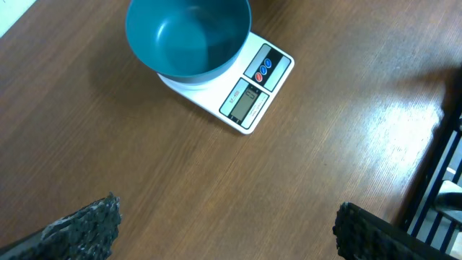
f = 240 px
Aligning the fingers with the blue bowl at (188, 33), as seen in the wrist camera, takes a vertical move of 2 inches up.
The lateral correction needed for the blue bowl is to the left.
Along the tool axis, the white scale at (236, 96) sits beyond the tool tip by 11 inches.
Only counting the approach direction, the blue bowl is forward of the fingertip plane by 13 inches.
